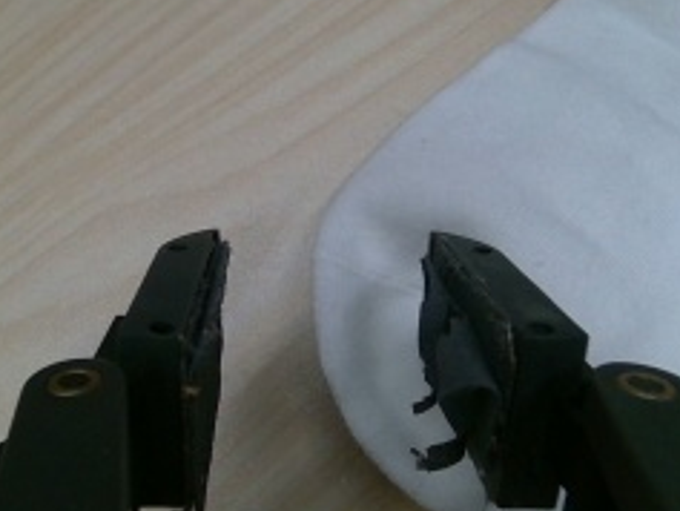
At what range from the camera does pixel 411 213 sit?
13.1cm

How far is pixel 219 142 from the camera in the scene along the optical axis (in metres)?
0.141

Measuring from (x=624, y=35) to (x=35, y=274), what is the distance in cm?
14.3

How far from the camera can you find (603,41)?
14.8 cm

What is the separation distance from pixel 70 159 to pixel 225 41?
0.048 m

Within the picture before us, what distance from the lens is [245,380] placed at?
0.120 meters

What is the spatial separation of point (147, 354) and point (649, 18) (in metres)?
0.139

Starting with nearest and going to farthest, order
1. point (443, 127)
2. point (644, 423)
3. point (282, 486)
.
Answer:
point (644, 423), point (282, 486), point (443, 127)

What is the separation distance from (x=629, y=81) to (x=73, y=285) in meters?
0.130

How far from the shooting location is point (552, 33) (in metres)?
0.150

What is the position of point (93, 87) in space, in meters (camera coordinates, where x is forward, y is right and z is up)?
(0.149, -0.062, 0.042)

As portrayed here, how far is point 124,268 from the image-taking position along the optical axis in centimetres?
13.0

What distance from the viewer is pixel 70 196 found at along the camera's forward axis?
0.137m

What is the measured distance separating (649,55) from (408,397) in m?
0.097

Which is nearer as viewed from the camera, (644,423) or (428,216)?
(644,423)

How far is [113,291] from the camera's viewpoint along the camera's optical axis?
12.8 centimetres

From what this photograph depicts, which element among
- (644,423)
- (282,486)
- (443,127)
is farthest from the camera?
(443,127)

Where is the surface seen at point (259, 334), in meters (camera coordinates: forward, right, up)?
(0.124, -0.016, -0.016)

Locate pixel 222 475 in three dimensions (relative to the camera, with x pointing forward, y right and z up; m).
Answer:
(0.114, -0.022, -0.041)

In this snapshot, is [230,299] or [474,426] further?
[230,299]

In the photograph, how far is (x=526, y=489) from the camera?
7.5 cm

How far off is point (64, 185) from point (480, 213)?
0.305 feet

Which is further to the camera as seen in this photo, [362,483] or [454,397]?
[362,483]
